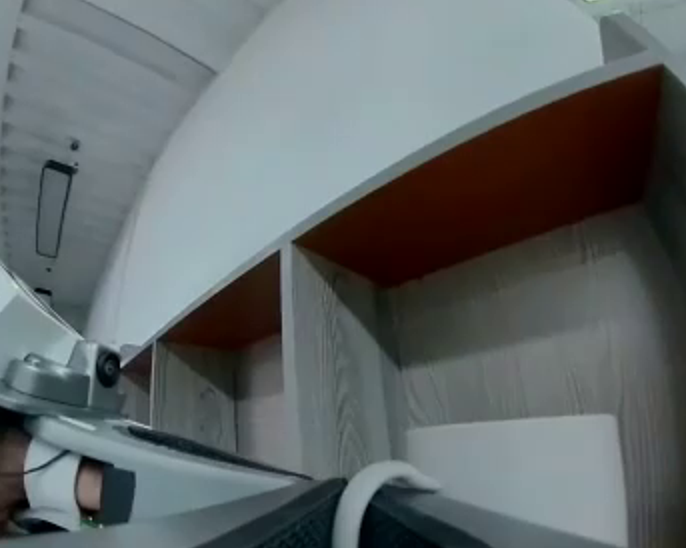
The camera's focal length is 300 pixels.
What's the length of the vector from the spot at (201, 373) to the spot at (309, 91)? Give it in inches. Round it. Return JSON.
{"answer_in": 22}
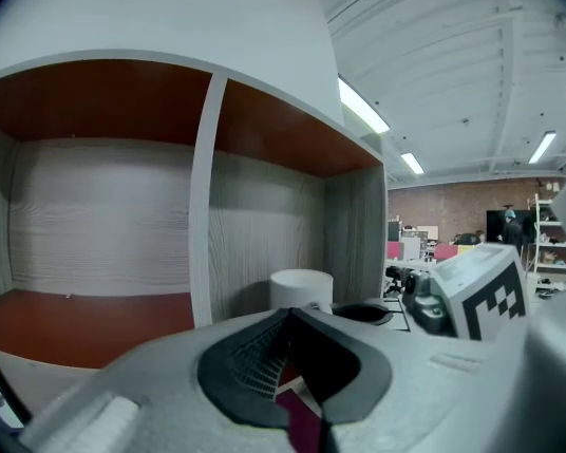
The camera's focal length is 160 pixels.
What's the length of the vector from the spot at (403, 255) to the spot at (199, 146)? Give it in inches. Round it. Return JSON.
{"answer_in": 91}
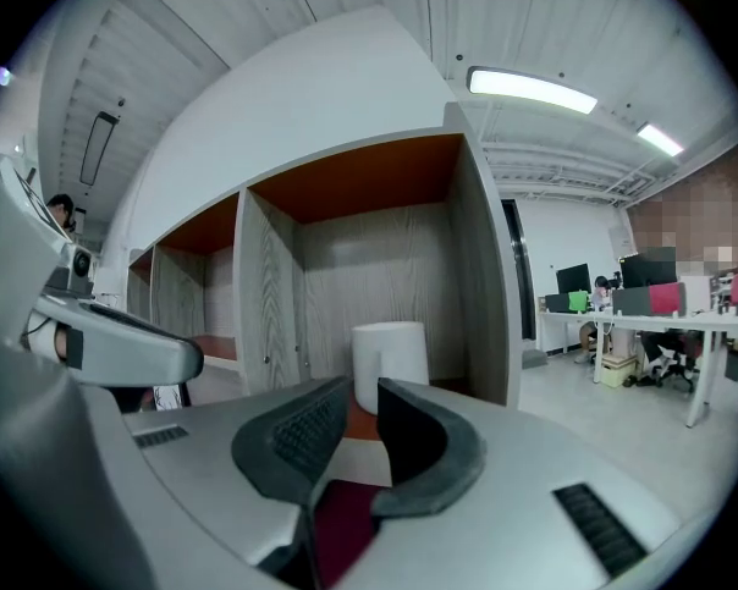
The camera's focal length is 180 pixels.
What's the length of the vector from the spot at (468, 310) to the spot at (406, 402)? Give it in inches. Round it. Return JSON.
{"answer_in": 7}
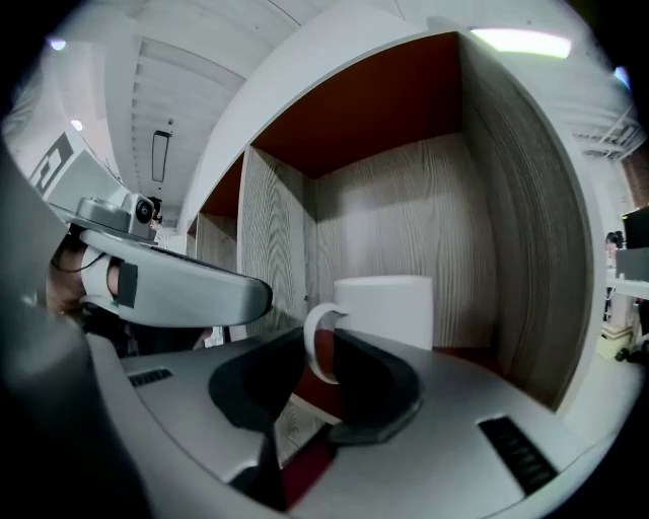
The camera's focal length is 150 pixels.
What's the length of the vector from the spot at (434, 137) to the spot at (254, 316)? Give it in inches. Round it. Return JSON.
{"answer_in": 11}
